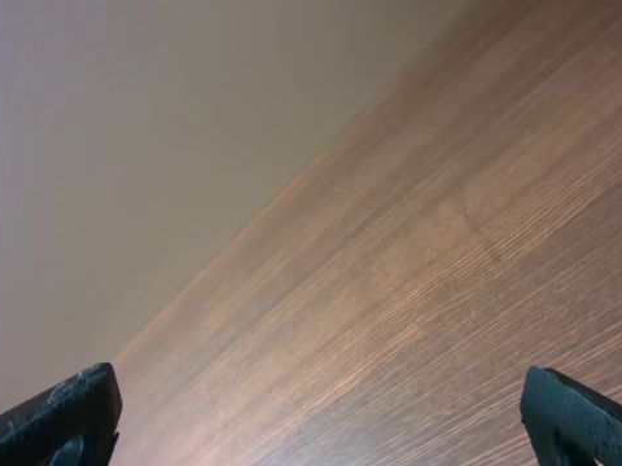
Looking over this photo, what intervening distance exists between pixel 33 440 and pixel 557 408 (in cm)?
9.3

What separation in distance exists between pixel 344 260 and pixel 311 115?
26.0 cm

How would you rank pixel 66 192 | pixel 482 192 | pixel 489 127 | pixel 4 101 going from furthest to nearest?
pixel 66 192 → pixel 4 101 → pixel 489 127 → pixel 482 192

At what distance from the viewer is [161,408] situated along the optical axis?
0.517m

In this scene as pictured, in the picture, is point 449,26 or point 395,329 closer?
point 395,329

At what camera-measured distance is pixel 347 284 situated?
0.388 metres

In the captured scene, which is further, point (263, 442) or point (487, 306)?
point (263, 442)

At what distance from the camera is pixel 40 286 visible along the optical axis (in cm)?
65.9

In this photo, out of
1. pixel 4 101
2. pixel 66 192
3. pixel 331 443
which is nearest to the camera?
pixel 331 443

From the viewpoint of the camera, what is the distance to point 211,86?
54.4 cm

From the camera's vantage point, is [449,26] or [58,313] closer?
[449,26]

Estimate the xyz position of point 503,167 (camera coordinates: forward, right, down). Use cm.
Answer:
(32.6, 15.3, -5.2)

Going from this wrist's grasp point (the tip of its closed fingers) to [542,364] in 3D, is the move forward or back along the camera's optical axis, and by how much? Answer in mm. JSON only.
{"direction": "forward", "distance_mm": 126}

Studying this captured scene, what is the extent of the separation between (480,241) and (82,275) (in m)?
0.598

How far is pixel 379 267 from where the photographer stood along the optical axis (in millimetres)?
368

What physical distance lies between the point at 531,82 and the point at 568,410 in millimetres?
362

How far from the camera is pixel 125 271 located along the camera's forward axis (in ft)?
2.193

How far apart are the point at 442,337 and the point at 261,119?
0.406m

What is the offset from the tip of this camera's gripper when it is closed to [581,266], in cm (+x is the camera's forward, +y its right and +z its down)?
(14.0, 15.2, -1.5)

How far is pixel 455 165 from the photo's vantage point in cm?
37.2

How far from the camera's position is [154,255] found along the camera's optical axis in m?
0.664

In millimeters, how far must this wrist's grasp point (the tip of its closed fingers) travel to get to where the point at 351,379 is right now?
235

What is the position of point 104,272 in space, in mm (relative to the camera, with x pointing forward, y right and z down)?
(663, -319, 61)

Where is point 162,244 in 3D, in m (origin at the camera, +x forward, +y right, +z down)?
(0.655, -0.226, 0.017)

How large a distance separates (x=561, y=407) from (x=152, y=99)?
0.564 metres

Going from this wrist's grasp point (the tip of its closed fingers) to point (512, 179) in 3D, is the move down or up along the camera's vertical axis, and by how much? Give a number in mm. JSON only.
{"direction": "up", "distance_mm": 75}

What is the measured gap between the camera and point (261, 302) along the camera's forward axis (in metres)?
0.490
